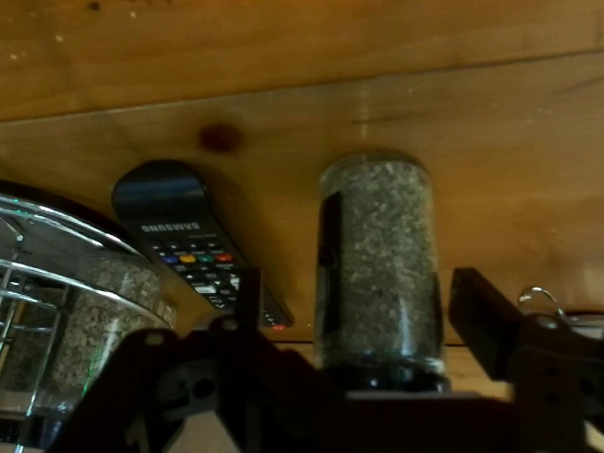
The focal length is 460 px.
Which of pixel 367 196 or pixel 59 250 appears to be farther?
pixel 59 250

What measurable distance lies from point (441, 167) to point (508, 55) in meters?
0.051

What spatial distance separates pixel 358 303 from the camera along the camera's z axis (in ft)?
0.469

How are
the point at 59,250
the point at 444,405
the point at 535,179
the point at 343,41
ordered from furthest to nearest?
1. the point at 59,250
2. the point at 535,179
3. the point at 343,41
4. the point at 444,405

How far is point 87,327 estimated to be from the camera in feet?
0.662

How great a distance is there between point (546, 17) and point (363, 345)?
0.098 m

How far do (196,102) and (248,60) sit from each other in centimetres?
2.5

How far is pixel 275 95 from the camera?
0.143 m

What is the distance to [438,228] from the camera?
0.213 metres

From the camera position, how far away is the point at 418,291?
0.148 metres

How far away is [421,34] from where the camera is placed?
12.3 cm

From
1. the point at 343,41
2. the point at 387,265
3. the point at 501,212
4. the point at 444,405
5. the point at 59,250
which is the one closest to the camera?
the point at 444,405

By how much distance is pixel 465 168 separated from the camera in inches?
6.82

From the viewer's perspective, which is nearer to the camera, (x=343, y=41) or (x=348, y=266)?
(x=343, y=41)

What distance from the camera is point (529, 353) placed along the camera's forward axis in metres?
0.103

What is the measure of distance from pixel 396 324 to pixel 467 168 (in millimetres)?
69

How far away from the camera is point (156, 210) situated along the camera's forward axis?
18.2 centimetres

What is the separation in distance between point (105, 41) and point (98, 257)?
12.1 cm

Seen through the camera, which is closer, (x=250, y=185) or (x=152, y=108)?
(x=152, y=108)

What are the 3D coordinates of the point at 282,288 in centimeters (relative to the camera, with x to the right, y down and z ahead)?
(-1.3, 4.0, 29.5)

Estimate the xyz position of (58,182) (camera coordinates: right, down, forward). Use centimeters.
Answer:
(-10.6, -1.9, 19.4)

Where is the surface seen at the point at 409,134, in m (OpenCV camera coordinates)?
(0.036, -0.031, 0.158)

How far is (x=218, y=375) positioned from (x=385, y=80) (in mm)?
94
